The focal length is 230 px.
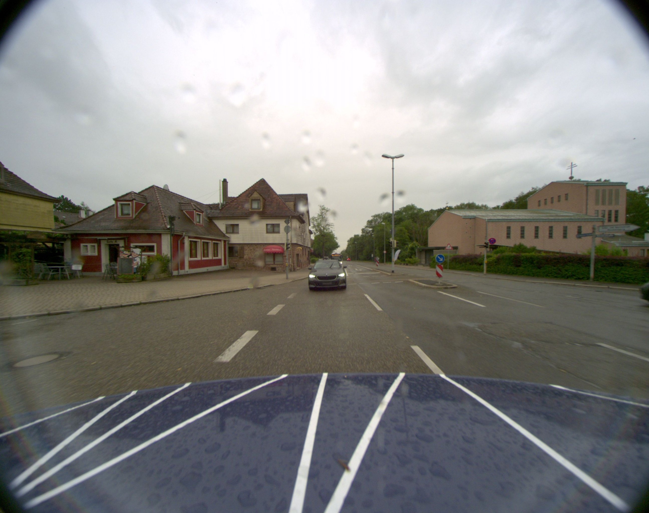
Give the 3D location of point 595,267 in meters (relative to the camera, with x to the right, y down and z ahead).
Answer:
(16.77, 0.51, 14.20)

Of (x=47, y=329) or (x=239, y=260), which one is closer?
(x=47, y=329)

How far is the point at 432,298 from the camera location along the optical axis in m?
9.11

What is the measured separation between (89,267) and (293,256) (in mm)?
16275

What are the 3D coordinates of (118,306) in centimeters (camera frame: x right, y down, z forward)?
(-767, 175, 841)

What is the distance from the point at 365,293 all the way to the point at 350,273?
14687 mm

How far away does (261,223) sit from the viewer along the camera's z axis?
25423mm

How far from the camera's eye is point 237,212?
84.7ft

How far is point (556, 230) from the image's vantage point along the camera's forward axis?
4141 centimetres

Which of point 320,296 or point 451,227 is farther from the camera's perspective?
point 451,227

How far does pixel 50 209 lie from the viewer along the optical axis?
23428mm

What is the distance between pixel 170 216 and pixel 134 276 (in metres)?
4.47

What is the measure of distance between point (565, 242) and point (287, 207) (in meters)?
50.5

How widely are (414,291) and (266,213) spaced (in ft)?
63.9

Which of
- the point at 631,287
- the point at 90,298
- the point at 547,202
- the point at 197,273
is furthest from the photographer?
the point at 547,202

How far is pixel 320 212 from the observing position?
4625 centimetres

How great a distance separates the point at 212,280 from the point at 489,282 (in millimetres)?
19459

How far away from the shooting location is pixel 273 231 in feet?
84.9

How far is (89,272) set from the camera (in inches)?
640

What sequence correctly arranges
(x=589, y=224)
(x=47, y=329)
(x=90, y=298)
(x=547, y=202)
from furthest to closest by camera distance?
(x=547, y=202)
(x=589, y=224)
(x=90, y=298)
(x=47, y=329)

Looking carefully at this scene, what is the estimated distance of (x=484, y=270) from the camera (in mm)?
22937

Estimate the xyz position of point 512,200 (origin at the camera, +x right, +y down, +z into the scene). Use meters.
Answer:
(58.29, -18.32, 71.28)
